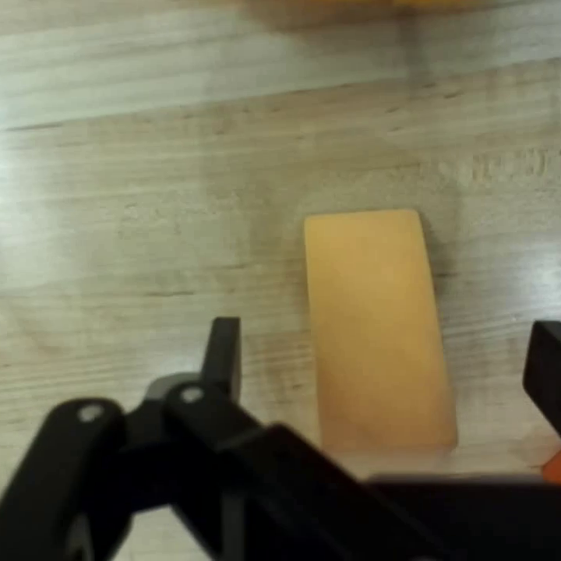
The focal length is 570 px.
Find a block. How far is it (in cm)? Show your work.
Pixel: (381, 334)
Edges: (311, 346), (442, 337)
Apparent size = √((442 - 311)² + (346 - 337)²) = 131 px
Physical size ≈ 3.7 cm
Distance = focal length · physical size / apparent size = 570 · 3.7 / 131 = 16.1 cm
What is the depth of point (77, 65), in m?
0.178
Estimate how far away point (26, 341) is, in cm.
20.8
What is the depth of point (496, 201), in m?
0.190
